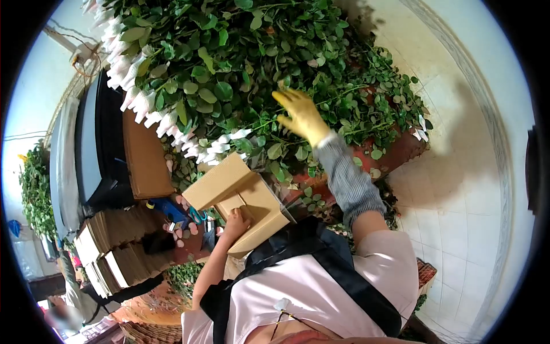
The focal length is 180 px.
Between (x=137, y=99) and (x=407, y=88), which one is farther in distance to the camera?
(x=407, y=88)

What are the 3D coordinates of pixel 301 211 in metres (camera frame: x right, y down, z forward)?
(0.113, 0.157, 0.663)

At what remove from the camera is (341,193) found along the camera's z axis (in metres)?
0.42

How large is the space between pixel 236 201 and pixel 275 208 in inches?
6.01

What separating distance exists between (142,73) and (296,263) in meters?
0.47

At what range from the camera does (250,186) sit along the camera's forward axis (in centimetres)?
65.8

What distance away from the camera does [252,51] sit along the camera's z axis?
0.40 m

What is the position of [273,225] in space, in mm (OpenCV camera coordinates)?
(5, 162, 503)

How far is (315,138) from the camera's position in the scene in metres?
0.42

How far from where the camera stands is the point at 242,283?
26.2 cm

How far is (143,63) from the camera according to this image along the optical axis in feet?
0.79

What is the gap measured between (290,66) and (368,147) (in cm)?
45.6

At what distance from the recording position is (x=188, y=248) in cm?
67.6

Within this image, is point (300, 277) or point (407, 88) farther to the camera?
point (407, 88)

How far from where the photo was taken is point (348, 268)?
0.683 feet

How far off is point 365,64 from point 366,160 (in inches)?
19.57

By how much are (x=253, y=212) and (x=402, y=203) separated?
1.28m

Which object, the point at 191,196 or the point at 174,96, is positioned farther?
the point at 191,196

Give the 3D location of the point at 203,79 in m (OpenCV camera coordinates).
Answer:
(-0.169, -0.227, 0.372)

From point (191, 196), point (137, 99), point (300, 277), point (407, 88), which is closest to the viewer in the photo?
point (300, 277)

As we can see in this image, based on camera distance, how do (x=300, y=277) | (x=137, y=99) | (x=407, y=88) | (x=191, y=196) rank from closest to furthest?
1. (x=300, y=277)
2. (x=137, y=99)
3. (x=191, y=196)
4. (x=407, y=88)

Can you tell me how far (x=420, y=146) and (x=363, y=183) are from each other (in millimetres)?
641

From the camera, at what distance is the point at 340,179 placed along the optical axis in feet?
1.33
